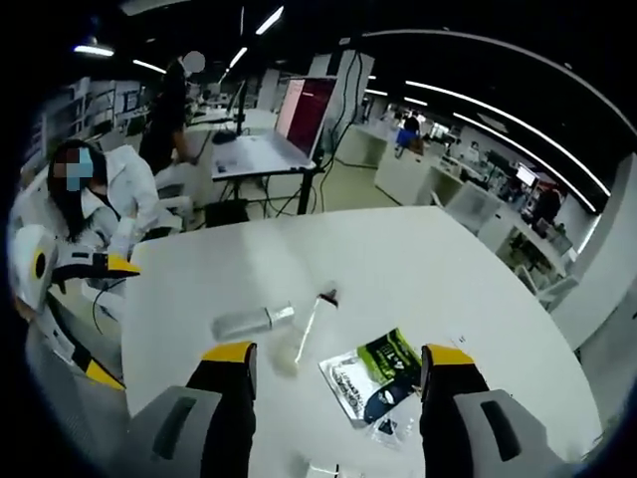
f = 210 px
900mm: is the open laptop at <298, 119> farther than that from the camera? No.
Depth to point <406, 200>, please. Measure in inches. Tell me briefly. In camera coordinates, point <406, 200> has a depth of 96.1in.
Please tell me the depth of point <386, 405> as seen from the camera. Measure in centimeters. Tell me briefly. The range from the camera to point <386, 405> is 23.3cm.
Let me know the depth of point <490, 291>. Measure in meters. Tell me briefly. Relative to the camera, point <490, 291> sits at a depth of 0.513m.
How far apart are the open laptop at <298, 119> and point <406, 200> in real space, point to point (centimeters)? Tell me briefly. Measured in 3D, the distance from the open laptop at <298, 119> to point <406, 200> is 218.3cm.
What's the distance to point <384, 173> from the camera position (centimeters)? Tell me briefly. The estimated depth of point <384, 173> from the camera is 263.8cm.
